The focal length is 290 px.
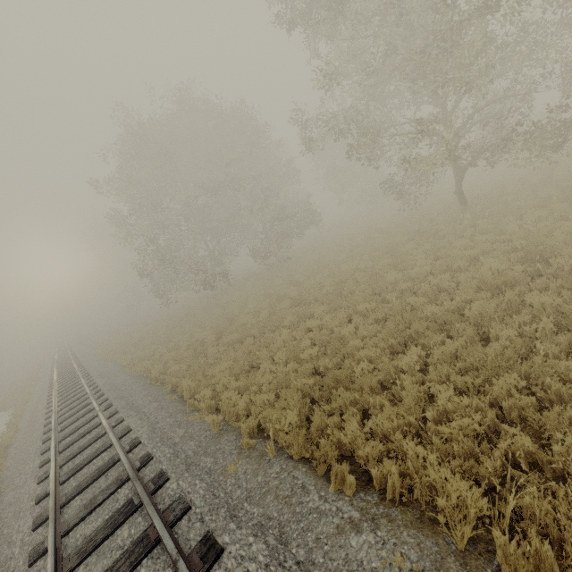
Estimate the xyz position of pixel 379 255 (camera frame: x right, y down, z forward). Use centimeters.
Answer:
(482, -159, 1477)

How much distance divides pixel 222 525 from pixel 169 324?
22.4m

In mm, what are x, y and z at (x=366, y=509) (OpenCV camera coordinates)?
(1091, 3021, 3859)

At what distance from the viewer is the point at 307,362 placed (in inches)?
345

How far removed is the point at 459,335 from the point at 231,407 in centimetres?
632

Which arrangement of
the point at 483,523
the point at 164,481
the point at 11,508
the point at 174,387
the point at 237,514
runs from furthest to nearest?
1. the point at 174,387
2. the point at 11,508
3. the point at 164,481
4. the point at 237,514
5. the point at 483,523

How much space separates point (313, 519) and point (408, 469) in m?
1.63

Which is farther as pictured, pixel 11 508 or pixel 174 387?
pixel 174 387

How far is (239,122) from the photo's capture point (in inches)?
978

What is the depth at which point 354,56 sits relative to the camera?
13008mm

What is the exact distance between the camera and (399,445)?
15.9 feet

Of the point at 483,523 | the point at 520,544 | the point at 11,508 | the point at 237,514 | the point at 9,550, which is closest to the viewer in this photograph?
the point at 520,544

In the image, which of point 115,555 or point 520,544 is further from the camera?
point 115,555

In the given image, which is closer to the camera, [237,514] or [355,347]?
[237,514]

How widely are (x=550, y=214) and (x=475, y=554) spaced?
11.8 m

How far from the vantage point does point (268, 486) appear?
4.82m

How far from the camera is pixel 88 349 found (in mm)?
34500

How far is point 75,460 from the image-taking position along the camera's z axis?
8539mm

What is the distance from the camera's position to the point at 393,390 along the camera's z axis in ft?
20.8

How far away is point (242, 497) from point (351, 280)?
10277 mm

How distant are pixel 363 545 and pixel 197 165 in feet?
95.2

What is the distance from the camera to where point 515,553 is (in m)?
2.89
